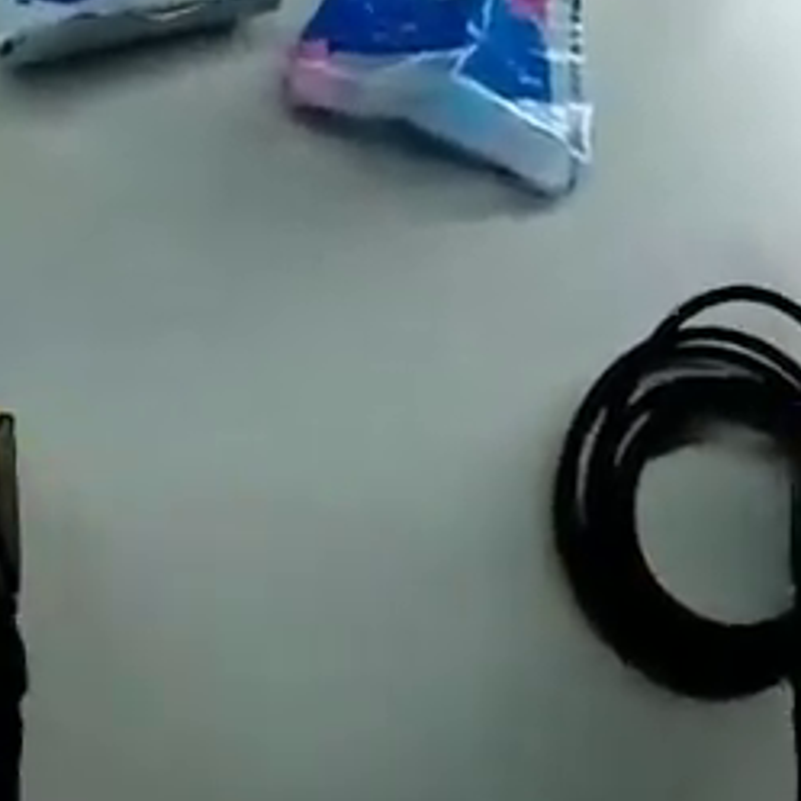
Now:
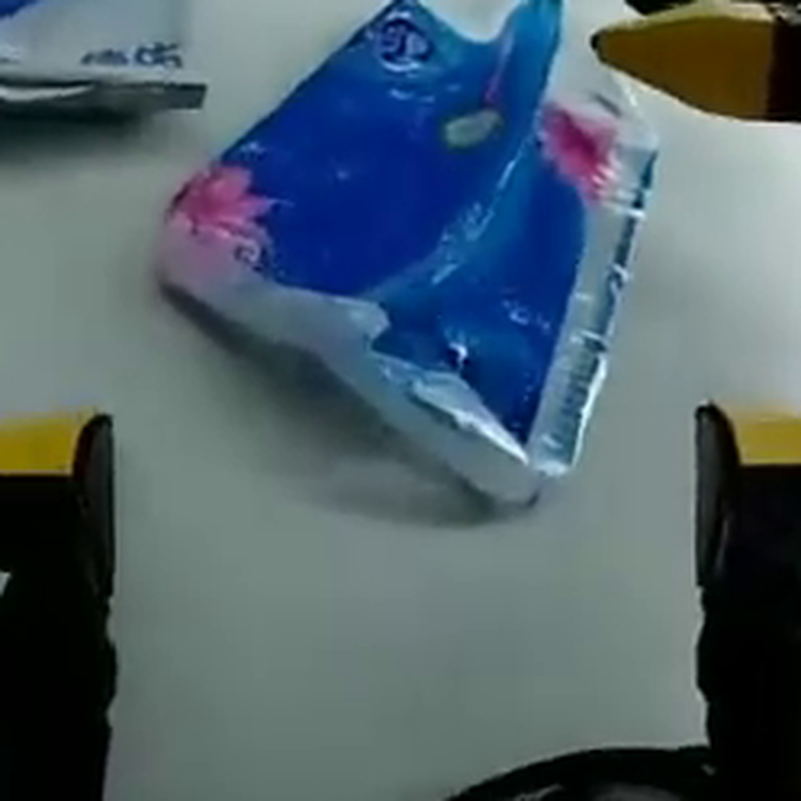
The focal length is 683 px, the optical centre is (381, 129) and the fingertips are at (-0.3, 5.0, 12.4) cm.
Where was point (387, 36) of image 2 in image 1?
out of view
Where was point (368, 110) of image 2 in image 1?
out of view
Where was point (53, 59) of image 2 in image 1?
out of view
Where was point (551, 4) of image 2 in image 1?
out of view
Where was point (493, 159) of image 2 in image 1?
out of view
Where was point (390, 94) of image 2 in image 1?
out of view
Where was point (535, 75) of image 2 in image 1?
out of view
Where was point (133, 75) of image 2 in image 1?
out of view
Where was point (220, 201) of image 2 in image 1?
[317, 53]
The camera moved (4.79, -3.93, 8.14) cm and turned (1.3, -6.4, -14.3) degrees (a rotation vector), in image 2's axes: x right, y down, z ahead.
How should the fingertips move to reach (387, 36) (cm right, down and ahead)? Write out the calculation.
In image 1: out of view, so can't triangulate
Depth: about 21.3 cm
Right of the camera = (x - centre x) * depth / focal length = (387 - 381) * 21.3 / 683 = 0.2 cm
Down from the camera = (y - centre y) * depth / focal length = (36 - 129) * 21.3 / 683 = -2.9 cm
Offset = (right, down, depth) - fingertips = (0.2, -2.9, 21.3) - (-0.3, 5.0, 12.4) = (0.5, -7.9, 8.9) cm
Between the fingers? no
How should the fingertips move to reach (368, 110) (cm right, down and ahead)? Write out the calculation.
In image 1: out of view, so can't triangulate
Depth: about 19.1 cm
Right of the camera = (x - centre x) * depth / focal length = (368 - 381) * 19.1 / 683 = -0.4 cm
Down from the camera = (y - centre y) * depth / focal length = (110 - 129) * 19.1 / 683 = -0.5 cm
Offset = (right, down, depth) - fingertips = (-0.4, -0.5, 19.1) - (-0.3, 5.0, 12.4) = (-0.1, -5.5, 6.7) cm
Between the fingers? no
